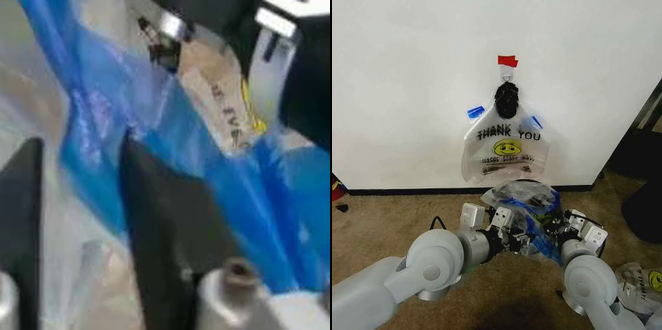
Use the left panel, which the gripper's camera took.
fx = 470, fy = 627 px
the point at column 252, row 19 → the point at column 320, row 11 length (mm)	21
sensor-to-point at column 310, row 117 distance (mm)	172
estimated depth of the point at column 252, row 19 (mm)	171
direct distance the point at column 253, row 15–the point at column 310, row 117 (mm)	31
